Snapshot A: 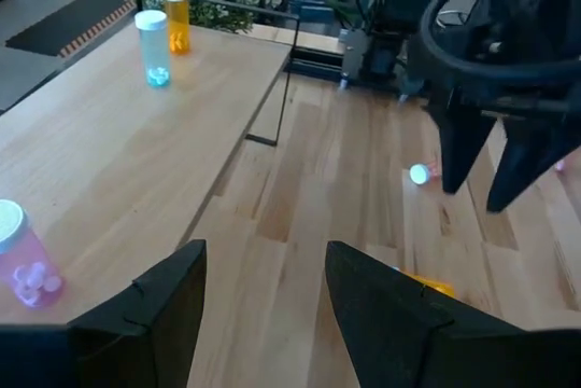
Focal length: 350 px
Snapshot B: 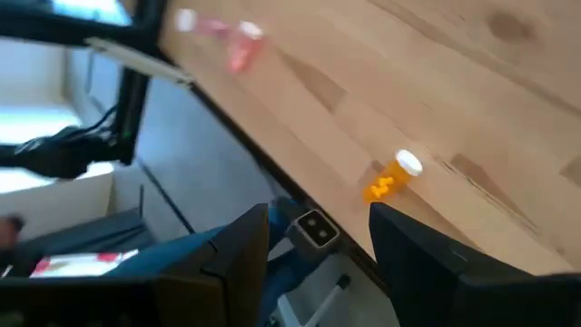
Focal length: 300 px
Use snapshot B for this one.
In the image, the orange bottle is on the right.
